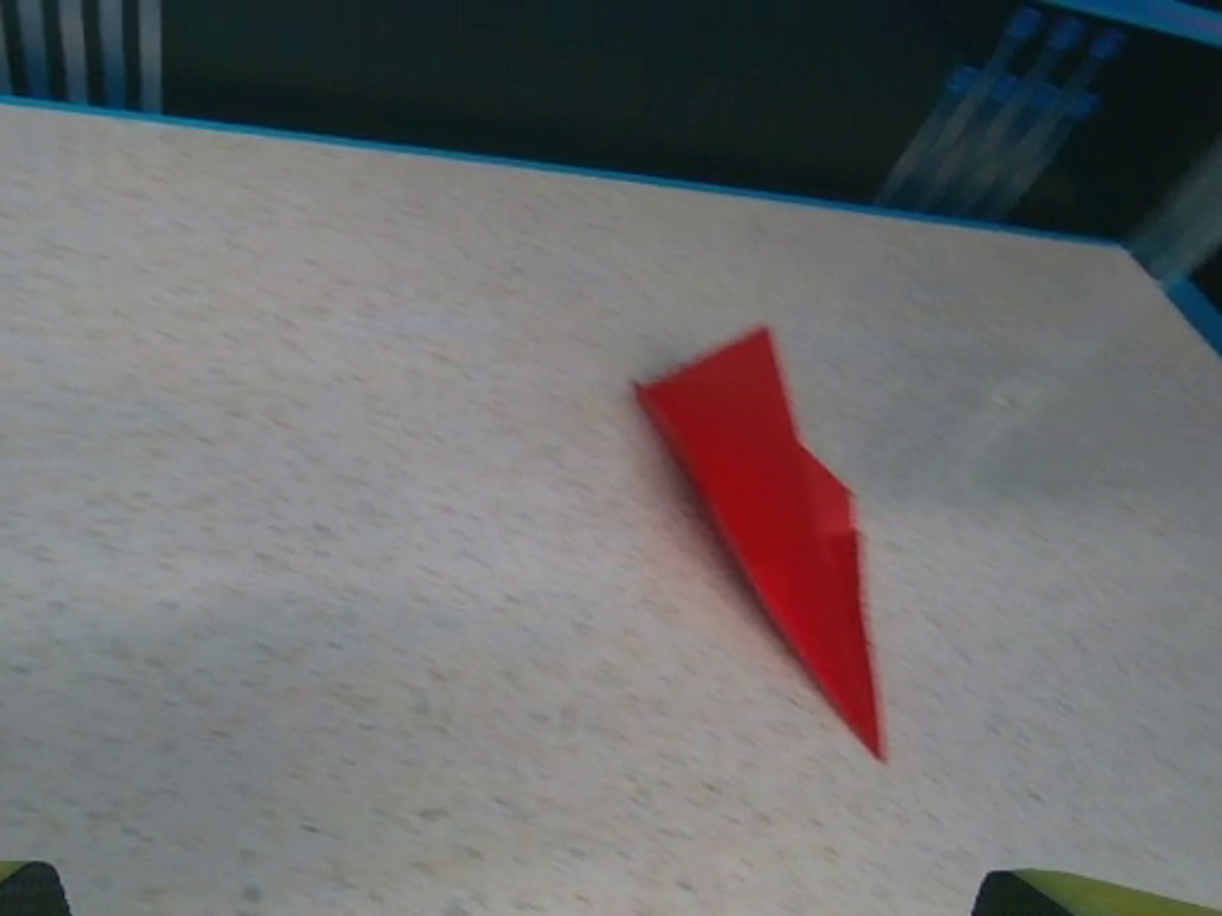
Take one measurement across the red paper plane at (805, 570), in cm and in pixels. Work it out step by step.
Physical span ≈ 17.6 cm
Endpoints: (701, 359), (879, 719)
Span in the image = √((879 − 701)² + (719 − 359)²) = 402 px
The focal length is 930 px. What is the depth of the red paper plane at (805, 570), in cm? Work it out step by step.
Depth = focal length × physical span / span in the image = 930 × 17.6 / 402 = 40.7 cm
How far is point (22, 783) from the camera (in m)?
0.281
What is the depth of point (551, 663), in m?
0.359
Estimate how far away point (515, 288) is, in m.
0.488
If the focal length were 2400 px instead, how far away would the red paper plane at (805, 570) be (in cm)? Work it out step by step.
Depth = focal length × physical span / span in the image = 2400 × 17.6 / 402 = 105.1 cm
